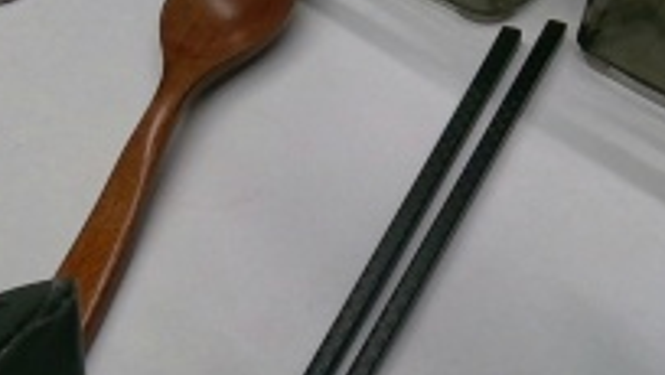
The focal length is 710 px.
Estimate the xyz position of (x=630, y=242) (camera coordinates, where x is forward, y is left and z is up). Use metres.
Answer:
(0.168, -0.071, -0.013)

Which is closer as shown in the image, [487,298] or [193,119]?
[487,298]

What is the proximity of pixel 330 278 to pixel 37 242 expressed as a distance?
3.02 inches

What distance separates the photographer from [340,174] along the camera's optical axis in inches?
7.47

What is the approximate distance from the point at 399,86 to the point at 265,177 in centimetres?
5.1

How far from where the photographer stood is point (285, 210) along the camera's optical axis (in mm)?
182

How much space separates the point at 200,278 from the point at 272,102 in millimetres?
64

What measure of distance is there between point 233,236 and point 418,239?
0.152 ft

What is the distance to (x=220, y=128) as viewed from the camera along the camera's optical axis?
205 millimetres

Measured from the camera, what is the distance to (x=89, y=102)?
0.22 m

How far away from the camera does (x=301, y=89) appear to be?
21.4 cm

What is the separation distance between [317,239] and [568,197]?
0.06 metres

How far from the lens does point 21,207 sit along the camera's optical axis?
0.621 ft

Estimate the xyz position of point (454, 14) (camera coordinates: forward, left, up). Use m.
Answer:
(0.233, -0.039, 0.055)

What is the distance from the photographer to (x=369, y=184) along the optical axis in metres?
0.19

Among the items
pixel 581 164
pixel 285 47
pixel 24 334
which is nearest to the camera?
pixel 24 334

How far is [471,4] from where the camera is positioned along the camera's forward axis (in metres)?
0.23

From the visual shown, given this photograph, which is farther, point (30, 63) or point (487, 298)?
point (30, 63)

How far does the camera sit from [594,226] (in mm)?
173

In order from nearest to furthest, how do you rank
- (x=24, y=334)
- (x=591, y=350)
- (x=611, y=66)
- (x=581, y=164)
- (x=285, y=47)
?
(x=24, y=334) < (x=591, y=350) < (x=581, y=164) < (x=611, y=66) < (x=285, y=47)

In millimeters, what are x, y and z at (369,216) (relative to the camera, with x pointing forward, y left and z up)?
(179, -9, -8)

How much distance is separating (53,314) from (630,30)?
0.17 meters

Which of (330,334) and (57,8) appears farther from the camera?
(57,8)
